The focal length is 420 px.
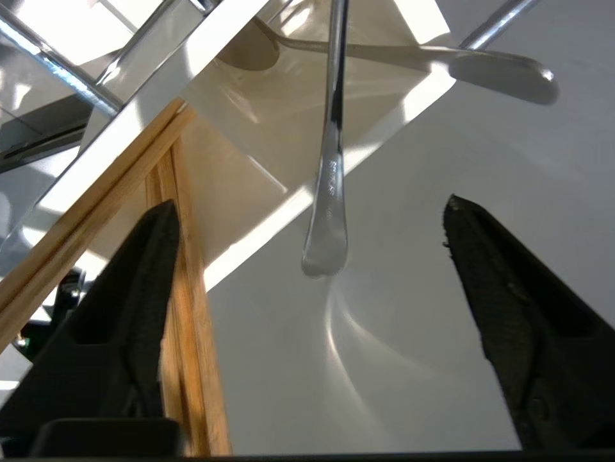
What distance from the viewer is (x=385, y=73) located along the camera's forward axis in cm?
16.9

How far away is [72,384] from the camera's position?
67 mm

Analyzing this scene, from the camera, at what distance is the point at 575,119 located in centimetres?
16.8

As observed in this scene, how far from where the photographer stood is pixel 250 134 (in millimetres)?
184

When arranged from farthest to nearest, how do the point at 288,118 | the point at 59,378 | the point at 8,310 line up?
the point at 288,118 → the point at 8,310 → the point at 59,378

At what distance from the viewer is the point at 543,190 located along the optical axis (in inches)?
6.41

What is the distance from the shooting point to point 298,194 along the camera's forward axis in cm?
17.1

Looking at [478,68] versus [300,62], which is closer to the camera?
[478,68]

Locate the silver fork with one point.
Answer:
(327, 231)

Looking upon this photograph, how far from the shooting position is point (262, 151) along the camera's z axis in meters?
0.181

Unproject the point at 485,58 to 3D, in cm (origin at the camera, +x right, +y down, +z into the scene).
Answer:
(5.3, -5.2, 13.0)

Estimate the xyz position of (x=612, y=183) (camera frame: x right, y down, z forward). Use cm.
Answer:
(10.5, -1.6, 15.1)

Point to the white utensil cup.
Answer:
(249, 147)

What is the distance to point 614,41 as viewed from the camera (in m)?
0.174

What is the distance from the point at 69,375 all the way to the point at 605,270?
15.6 centimetres

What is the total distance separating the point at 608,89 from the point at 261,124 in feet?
0.474

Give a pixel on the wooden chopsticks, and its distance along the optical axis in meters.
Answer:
(64, 256), 0.149 meters

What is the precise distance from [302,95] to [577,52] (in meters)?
0.118

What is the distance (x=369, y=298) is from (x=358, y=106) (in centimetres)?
8.1

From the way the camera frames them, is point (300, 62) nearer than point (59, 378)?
No
